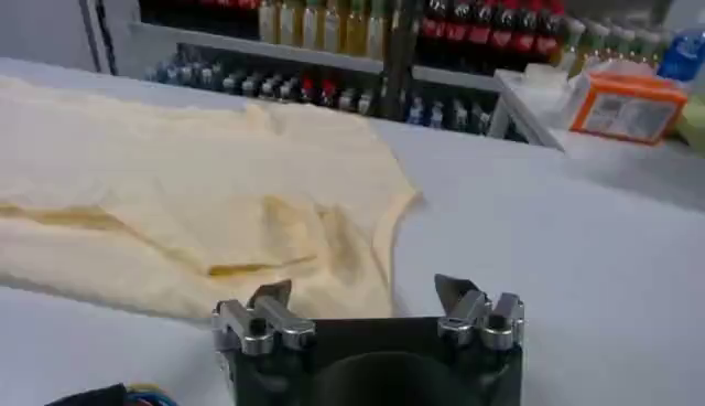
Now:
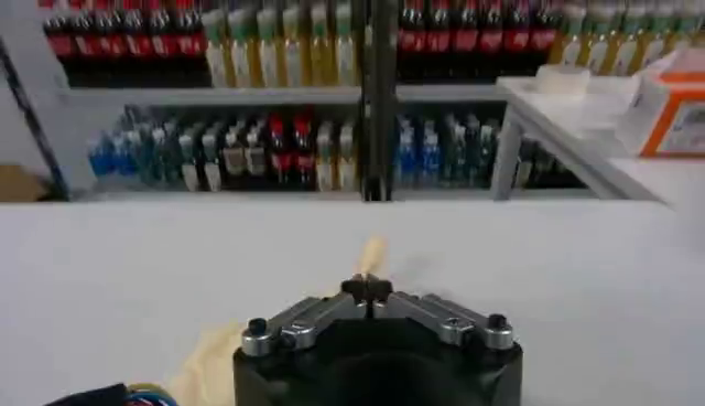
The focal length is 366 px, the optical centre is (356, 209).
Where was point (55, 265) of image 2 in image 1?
[171, 110]
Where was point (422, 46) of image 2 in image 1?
[441, 34]
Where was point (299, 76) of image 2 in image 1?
[334, 43]
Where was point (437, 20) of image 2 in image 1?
[457, 14]
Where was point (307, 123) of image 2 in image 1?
[333, 85]
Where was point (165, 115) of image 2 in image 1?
[213, 58]
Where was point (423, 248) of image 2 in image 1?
[393, 141]
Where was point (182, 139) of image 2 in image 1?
[225, 81]
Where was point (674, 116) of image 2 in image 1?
[594, 101]
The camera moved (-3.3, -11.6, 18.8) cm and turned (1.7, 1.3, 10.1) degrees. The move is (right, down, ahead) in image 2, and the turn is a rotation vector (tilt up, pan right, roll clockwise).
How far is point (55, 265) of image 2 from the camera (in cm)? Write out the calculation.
In image 1: (171, 110)
Lens distortion: small
Corrected for the turn = (171, 110) rotated by (-1.7, -1.3, -10.1) degrees = (148, 155)
Shift in y = 155 - 265 = -110 px
Pixels from centre = 155 - 209 = -54 px
Depth = (focal length × move down - pixels from centre × move ahead) / shift = (366 × (-11.6) - (-54) × 18.8) / (-110) = (-4245.6 - (-1015.2)) / (-110) = -3230.4 / (-110) = 29.4 cm
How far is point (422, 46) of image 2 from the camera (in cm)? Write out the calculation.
In image 1: (441, 34)
Lens distortion: small
Corrected for the turn = (441, 34) rotated by (-1.7, -1.3, -10.1) degrees = (401, 37)
Shift in x = 401 - 422 = -21 px
Pixels from centre = 401 - 356 = 45 px
Depth = (focal length × move right - pixels from centre × move ahead) / shift = (366 × (-3.3) - 45 × 18.8) / (-21) = (-1207.8 - 846) / (-21) = -2053.8 / (-21) = 97.8 cm
